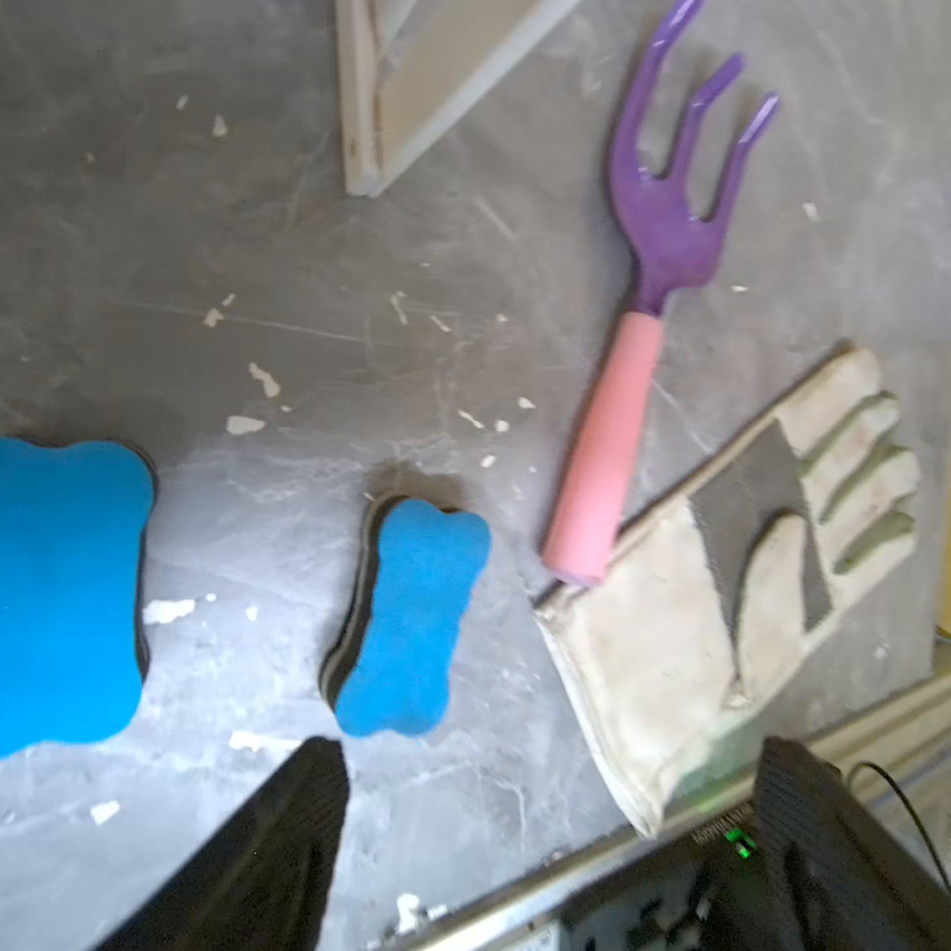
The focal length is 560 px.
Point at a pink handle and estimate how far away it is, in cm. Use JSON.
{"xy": [585, 518], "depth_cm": 21.7}
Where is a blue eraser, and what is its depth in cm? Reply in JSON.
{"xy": [37, 512], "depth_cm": 13.3}
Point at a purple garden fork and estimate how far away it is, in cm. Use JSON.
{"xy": [675, 242], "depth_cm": 24.1}
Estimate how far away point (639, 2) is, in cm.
23.0
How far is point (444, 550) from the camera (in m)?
0.186
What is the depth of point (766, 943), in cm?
24.9
